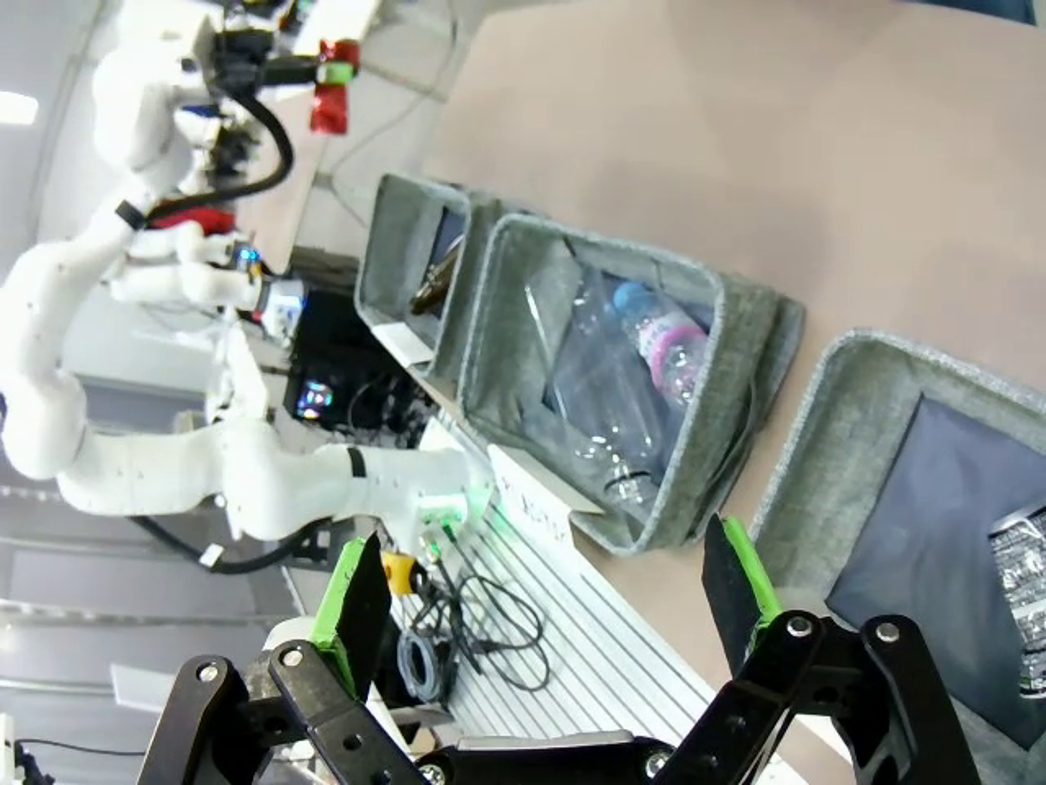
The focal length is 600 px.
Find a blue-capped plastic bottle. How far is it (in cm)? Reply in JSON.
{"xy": [662, 334], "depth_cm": 45.9}
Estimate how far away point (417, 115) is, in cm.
194.5
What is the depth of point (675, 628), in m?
0.479
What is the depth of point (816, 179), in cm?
42.2
